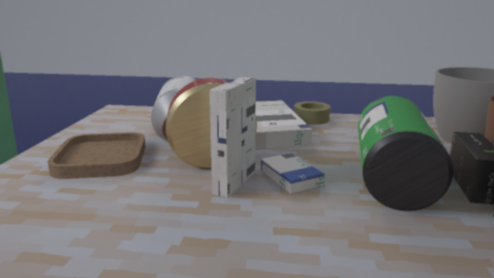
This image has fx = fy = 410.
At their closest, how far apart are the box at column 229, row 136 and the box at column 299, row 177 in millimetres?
7

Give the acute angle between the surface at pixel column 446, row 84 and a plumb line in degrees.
1

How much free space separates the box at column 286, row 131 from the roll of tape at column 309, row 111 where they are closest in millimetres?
10

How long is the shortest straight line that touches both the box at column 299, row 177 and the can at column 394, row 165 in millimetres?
33

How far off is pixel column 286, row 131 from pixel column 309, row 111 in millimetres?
93

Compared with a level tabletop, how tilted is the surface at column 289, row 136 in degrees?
90

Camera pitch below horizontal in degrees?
20

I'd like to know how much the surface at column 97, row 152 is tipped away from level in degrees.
0

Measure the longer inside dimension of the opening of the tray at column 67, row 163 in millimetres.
82

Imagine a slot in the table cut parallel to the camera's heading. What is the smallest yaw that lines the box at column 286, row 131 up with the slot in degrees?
10

